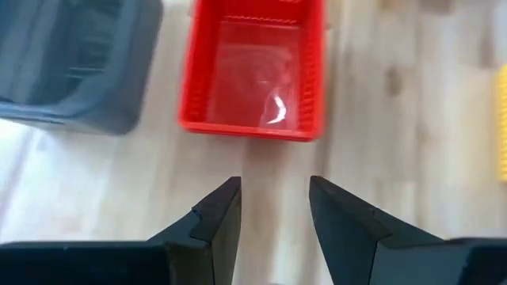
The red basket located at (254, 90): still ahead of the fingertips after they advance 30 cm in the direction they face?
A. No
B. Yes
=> A. No
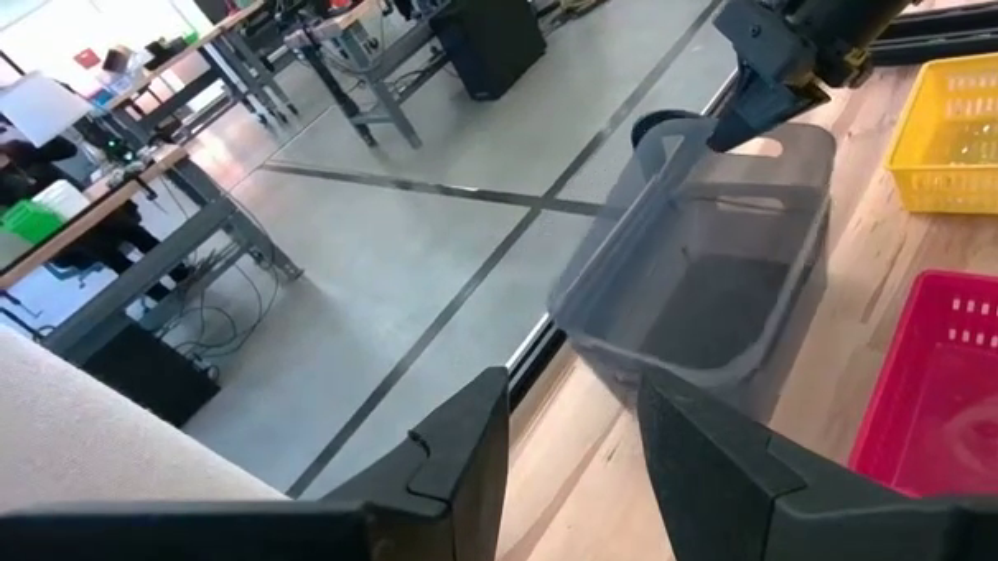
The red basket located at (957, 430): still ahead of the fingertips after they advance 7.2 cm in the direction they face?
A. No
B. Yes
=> B. Yes
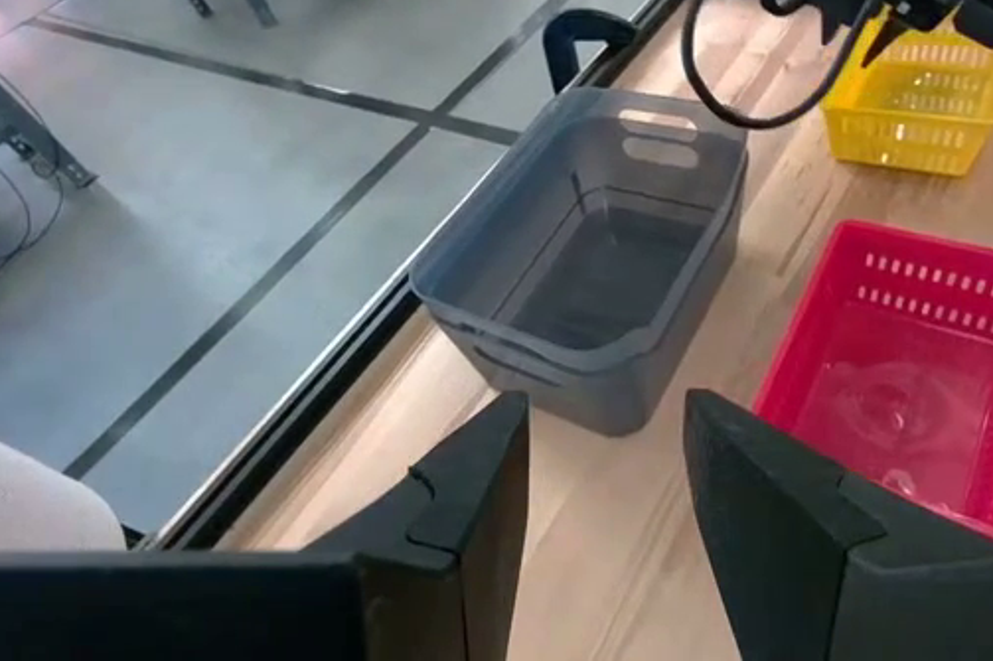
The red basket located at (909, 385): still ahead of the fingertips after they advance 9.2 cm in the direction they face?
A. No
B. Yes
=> B. Yes
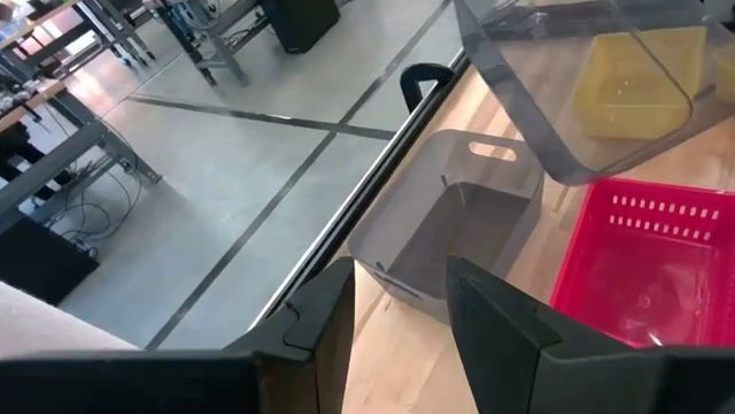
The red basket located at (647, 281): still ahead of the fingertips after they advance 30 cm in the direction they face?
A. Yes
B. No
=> B. No
